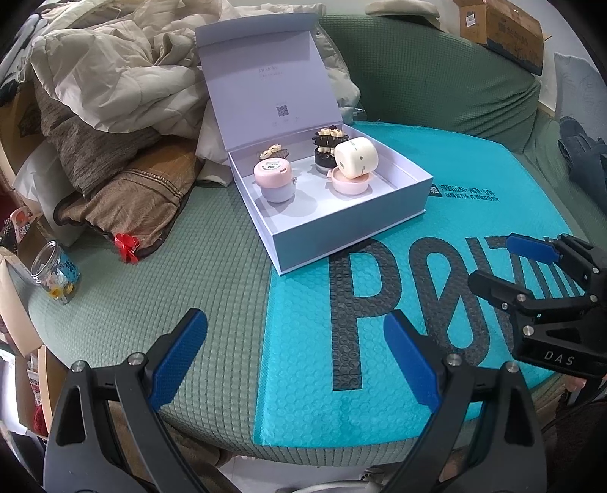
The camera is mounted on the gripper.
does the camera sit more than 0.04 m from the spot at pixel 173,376 Yes
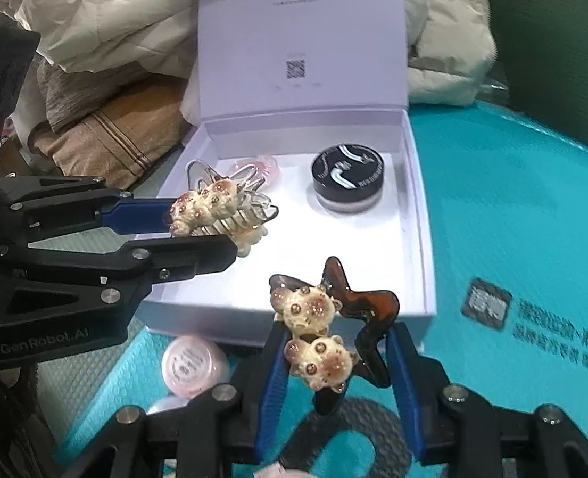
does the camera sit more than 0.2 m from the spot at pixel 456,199 Yes
